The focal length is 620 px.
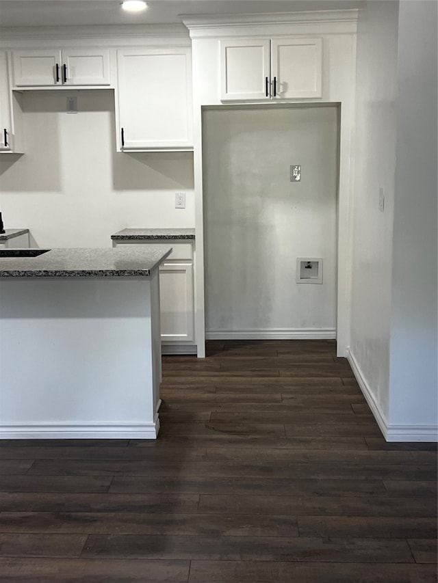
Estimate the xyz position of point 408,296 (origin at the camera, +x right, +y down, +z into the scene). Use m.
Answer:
(0.88, 0.03, 2.88)

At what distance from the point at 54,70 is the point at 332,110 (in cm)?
201

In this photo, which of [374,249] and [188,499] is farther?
[374,249]

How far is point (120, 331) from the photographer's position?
297 centimetres

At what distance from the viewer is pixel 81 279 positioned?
2918mm

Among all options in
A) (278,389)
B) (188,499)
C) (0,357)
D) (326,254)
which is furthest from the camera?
(326,254)

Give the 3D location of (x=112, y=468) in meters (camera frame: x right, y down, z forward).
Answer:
(-0.47, 0.79, 2.75)

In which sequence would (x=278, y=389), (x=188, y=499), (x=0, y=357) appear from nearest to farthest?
(x=188, y=499) → (x=0, y=357) → (x=278, y=389)

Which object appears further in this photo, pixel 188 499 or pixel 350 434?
pixel 350 434

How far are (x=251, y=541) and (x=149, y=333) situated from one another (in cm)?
112

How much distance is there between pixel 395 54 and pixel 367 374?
174 centimetres

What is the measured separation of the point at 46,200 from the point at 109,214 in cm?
51

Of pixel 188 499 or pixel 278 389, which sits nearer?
pixel 188 499

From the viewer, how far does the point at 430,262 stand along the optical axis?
2854 mm

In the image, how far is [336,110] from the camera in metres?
4.48

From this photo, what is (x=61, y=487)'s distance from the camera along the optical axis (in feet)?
8.50

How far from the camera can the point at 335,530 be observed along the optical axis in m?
2.26

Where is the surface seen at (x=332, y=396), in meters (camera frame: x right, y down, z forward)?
(0.66, 0.61, 3.60)

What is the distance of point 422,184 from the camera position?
9.18ft

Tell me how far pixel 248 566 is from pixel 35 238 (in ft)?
11.5

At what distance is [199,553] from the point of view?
212 centimetres

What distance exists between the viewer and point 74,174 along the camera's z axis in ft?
15.8

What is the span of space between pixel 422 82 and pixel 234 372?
2.13m
